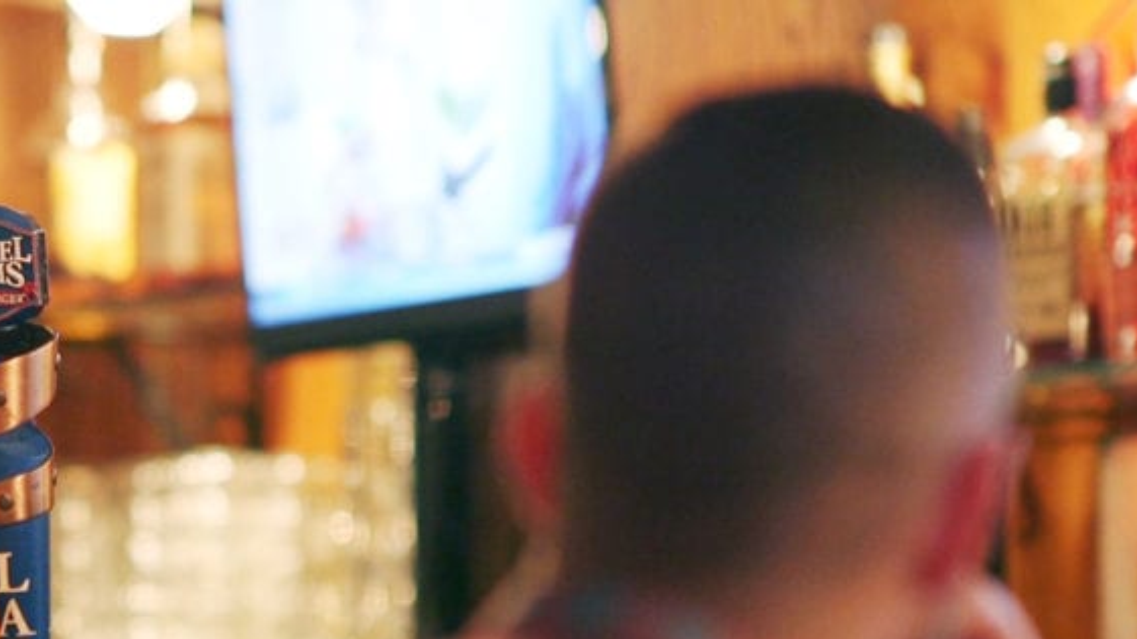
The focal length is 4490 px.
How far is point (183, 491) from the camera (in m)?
4.844
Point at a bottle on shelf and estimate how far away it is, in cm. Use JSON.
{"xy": [1050, 220], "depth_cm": 392.7}
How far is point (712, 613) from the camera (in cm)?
219.8
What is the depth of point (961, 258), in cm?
224.3
